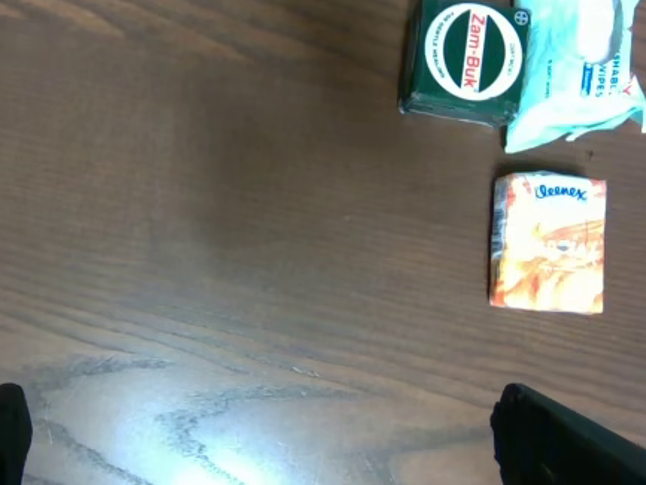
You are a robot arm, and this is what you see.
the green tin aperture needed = 6 centimetres
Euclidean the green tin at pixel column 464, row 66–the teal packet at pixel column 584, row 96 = 7 centimetres
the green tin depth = 26 centimetres
